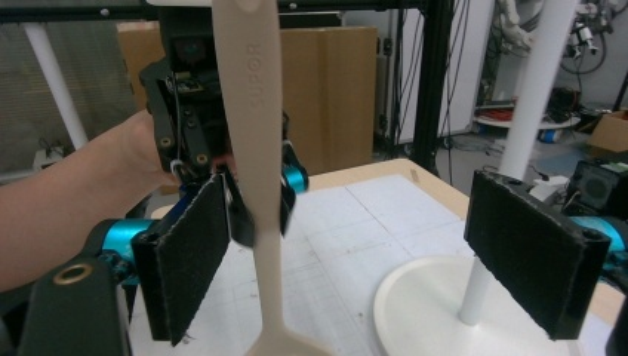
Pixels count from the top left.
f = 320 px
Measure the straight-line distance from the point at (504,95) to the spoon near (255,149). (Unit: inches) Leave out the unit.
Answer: 127
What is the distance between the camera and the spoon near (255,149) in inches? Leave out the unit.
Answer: 5
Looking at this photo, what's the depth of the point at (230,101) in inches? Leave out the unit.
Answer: 5
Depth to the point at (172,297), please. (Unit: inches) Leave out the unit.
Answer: 3
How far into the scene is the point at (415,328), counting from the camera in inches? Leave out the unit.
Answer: 14
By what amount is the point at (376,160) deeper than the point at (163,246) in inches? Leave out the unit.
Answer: 89
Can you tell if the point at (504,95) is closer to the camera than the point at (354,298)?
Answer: No
